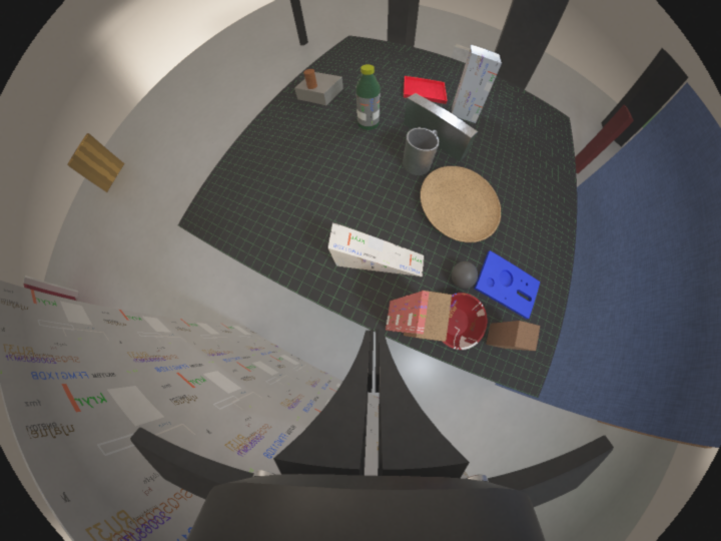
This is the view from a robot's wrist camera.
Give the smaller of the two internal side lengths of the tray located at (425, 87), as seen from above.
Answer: 0.11 meters
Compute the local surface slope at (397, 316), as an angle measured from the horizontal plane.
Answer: 79 deg
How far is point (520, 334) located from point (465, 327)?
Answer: 0.13 meters
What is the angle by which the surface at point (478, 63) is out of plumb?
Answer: 0 deg
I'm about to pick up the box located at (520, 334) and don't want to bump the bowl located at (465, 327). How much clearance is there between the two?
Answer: 0.03 meters
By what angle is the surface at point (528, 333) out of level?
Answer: 0 deg
